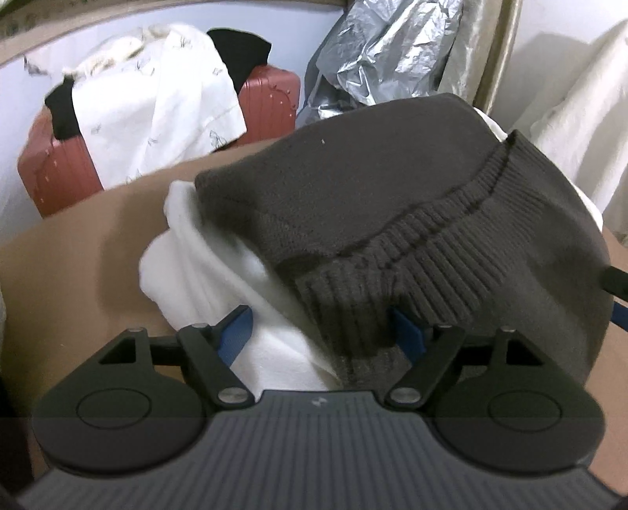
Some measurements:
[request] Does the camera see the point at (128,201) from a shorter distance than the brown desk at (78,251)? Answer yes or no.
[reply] No.
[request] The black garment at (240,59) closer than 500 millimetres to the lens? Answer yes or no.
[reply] Yes.
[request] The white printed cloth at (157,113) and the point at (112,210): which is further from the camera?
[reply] The white printed cloth at (157,113).
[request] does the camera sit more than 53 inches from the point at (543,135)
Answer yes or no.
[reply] No.
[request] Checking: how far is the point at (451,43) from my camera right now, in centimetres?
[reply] ~66.7 centimetres.
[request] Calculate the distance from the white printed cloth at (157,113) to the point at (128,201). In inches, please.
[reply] ~4.8 inches.
